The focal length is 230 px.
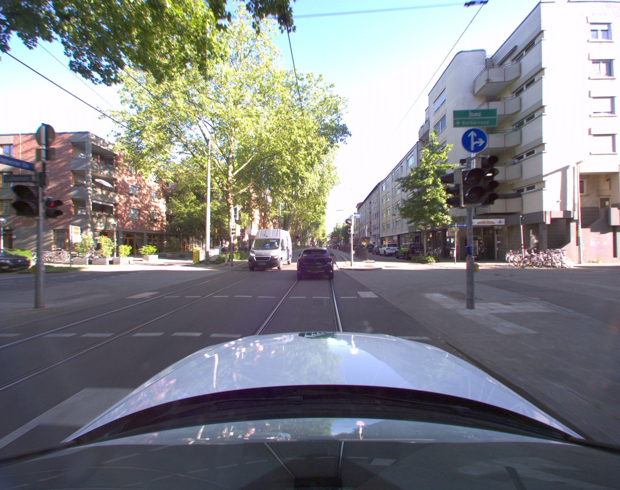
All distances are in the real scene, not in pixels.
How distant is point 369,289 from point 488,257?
752 inches

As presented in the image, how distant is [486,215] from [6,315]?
25656 millimetres

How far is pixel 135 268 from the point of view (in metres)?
16.5

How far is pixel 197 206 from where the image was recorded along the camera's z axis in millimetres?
40719

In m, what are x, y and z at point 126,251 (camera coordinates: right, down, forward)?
(-15.89, 0.65, 19.64)

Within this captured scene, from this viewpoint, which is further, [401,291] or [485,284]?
[485,284]

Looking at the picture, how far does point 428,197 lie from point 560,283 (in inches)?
436

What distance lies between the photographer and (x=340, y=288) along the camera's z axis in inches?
319

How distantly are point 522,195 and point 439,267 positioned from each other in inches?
428

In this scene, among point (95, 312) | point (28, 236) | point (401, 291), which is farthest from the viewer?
point (28, 236)

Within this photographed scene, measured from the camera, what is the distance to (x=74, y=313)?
5458mm

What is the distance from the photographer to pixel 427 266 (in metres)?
15.4

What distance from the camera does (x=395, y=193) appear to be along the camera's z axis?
1619 inches

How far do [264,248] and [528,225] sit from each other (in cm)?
2050

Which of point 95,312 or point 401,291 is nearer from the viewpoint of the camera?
point 95,312

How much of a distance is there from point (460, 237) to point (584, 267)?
8.24m

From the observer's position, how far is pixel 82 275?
42.7 ft

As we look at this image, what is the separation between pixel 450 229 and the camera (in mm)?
21549

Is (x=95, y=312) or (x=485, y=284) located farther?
(x=485, y=284)

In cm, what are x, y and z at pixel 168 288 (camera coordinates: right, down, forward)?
(-549, 166, 873)

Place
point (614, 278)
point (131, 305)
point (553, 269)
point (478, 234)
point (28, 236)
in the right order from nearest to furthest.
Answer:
point (131, 305)
point (614, 278)
point (553, 269)
point (478, 234)
point (28, 236)

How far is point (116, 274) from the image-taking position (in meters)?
13.4

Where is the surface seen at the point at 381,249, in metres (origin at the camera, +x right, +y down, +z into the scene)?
(9.08, 0.85, 31.49)
